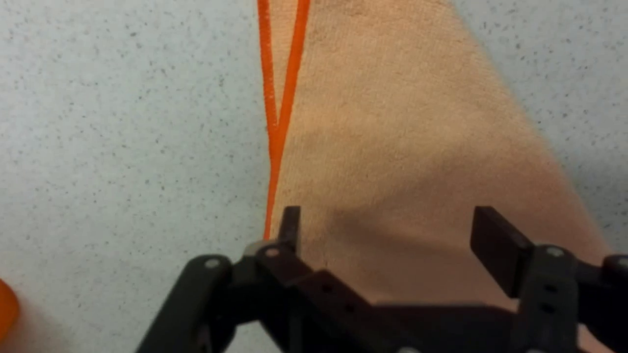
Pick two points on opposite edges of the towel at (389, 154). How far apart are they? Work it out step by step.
Actual size ≈ 15.0 cm
Endpoints: (270, 154), (551, 154)
Apparent size = 551 - 270 = 281 px
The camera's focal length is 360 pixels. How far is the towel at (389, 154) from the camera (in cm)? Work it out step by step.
Distance from the camera = focal length * actual size / apparent size = 360 * 15.0 / 281 = 19.2 cm
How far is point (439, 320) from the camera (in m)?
0.090
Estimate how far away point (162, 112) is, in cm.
20.0
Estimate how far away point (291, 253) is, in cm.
11.9
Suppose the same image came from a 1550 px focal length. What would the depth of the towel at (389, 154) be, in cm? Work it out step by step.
Distance from the camera = focal length * actual size / apparent size = 1550 * 15.0 / 281 = 82.7 cm
